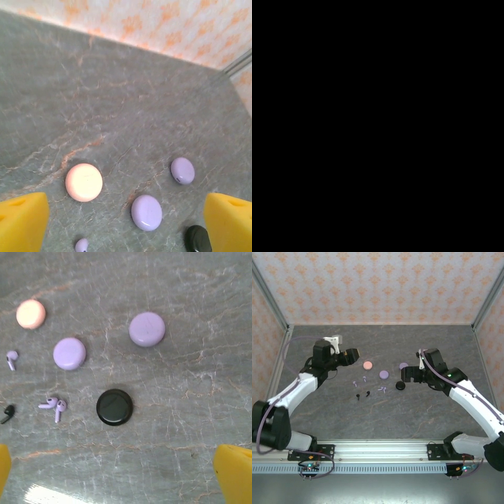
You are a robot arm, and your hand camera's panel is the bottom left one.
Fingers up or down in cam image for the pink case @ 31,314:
up
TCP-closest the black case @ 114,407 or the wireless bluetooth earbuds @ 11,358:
black case
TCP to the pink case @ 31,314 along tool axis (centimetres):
27.2
